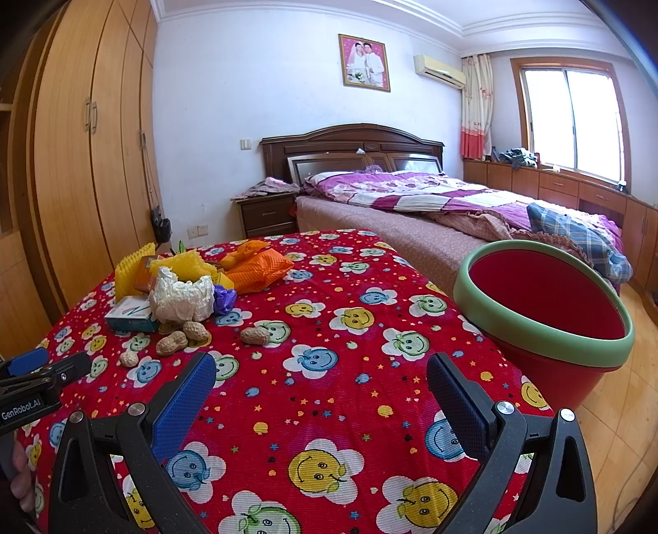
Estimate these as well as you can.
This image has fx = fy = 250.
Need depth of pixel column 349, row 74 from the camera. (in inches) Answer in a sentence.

The distance between the lens and pixel column 349, row 74 is 73.7 inches.

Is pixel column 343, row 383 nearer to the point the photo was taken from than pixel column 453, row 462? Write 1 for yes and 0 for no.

0

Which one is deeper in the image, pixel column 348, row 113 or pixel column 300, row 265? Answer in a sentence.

Between pixel column 300, row 265 and pixel column 348, row 113, the one lying at greater depth is pixel column 348, row 113.

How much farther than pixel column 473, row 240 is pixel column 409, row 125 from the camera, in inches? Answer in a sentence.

The depth gap between pixel column 473, row 240 and the farther pixel column 409, row 125 is 63.8 inches.

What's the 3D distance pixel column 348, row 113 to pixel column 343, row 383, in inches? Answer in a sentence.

A straight line from pixel column 348, row 113 to pixel column 343, row 383 would be 99.6 inches long.

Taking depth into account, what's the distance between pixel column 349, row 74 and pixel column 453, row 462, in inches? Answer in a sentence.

The real-world distance between pixel column 349, row 74 and pixel column 453, row 462 is approximately 109.2 inches.

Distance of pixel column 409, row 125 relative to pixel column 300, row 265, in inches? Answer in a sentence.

The Euclidean distance from pixel column 300, row 265 to pixel column 409, row 125 measures 109.7 inches.

